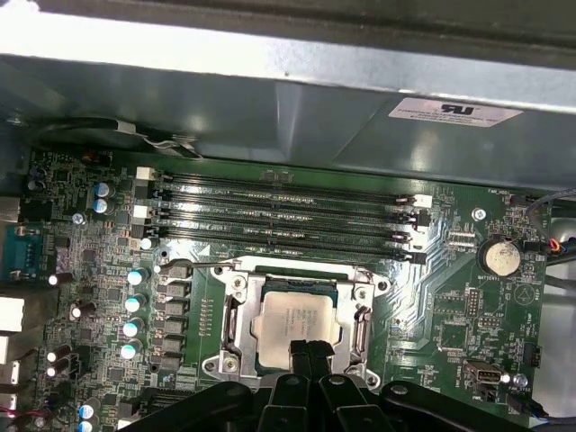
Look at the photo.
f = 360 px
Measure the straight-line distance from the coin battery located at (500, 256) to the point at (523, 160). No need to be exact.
0.08 m or so.
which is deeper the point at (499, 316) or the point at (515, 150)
the point at (499, 316)
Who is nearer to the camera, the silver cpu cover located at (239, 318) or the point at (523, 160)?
It looks like the point at (523, 160) is nearer.
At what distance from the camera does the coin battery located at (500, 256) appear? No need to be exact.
Roughly 0.20 m.
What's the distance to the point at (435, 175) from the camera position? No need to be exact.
Depth: 0.18 m.
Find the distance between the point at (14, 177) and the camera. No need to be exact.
Looks like 0.18 m.
